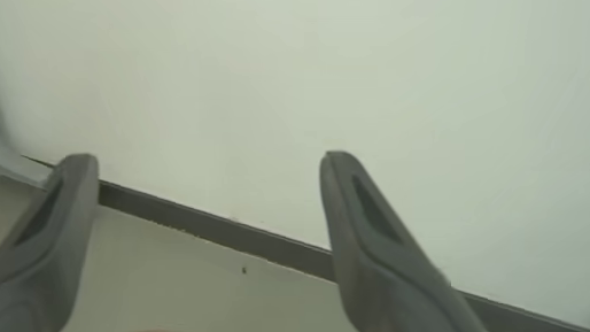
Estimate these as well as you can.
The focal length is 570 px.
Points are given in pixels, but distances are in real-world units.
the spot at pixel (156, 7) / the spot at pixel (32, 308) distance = 66.0 cm.
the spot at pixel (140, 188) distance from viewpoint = 85.8 cm.
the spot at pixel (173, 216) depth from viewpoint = 84.9 cm.
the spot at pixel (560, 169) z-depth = 59.5 cm.
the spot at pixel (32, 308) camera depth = 7.9 cm.
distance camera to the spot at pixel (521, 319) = 69.5 cm.
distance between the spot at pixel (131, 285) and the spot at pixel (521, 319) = 50.1 cm.
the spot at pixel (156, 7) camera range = 68.6 cm.
